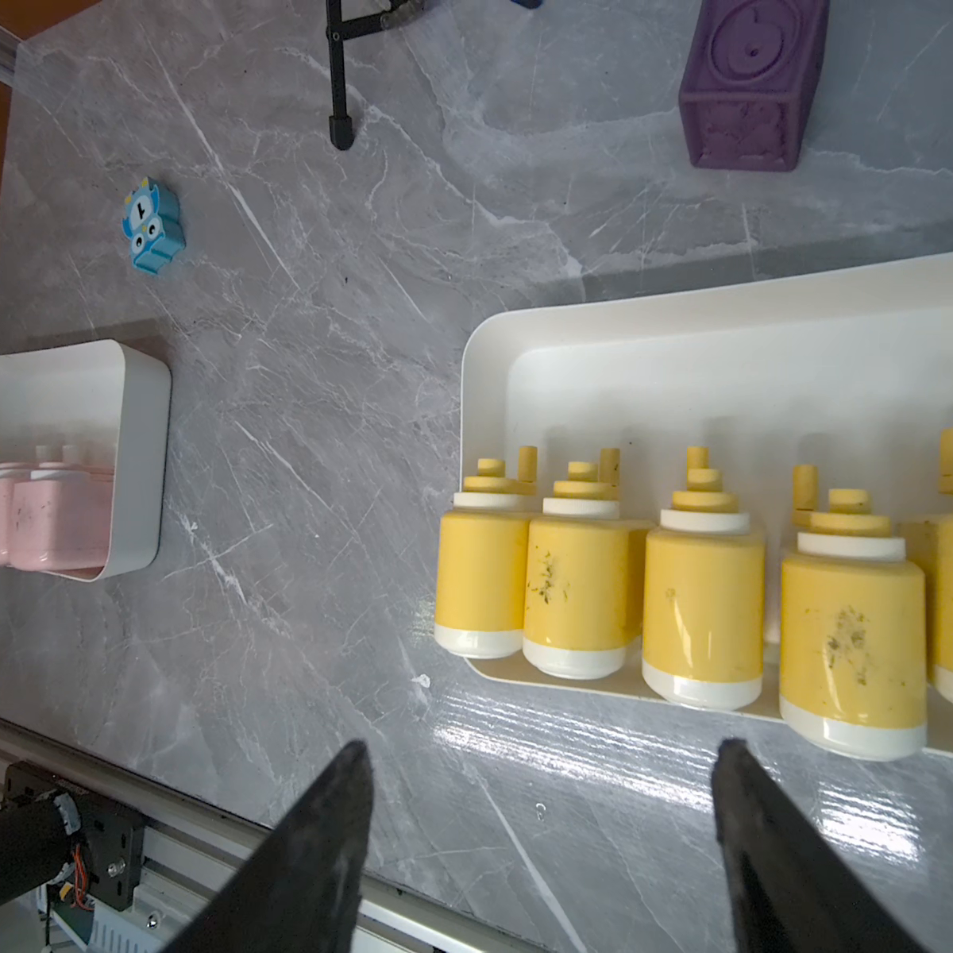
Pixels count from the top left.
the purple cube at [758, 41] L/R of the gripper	right
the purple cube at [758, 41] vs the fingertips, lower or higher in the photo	higher
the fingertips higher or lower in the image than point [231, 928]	higher
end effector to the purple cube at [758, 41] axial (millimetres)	234
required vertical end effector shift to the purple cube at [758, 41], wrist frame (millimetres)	140 up
